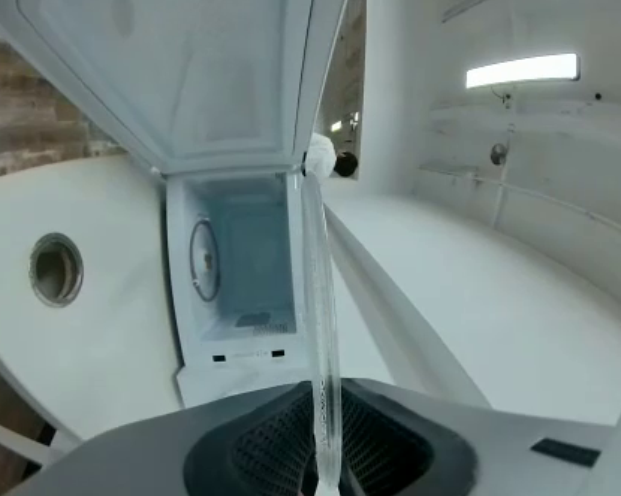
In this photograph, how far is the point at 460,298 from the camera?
84.2 cm

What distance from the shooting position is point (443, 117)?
2.539 meters

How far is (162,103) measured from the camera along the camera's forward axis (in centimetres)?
18.8

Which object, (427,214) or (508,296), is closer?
(508,296)

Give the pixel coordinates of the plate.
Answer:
(323,292)

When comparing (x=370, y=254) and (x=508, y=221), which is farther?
(x=508, y=221)

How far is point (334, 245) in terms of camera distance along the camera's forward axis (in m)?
1.676

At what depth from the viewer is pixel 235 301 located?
562mm

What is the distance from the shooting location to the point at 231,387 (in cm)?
33.2

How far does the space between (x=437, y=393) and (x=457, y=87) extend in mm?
3391

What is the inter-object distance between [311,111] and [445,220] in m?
2.169

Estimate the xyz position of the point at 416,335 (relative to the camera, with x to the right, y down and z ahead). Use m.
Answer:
(0.401, 0.327, 0.759)

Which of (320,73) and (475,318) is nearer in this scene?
(320,73)

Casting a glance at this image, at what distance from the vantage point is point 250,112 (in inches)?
9.04

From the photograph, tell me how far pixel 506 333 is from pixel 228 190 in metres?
1.005

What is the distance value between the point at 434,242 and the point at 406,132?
2193mm

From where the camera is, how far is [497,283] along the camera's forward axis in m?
0.947

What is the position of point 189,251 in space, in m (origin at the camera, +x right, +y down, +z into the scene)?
(-0.229, 0.004, 0.403)
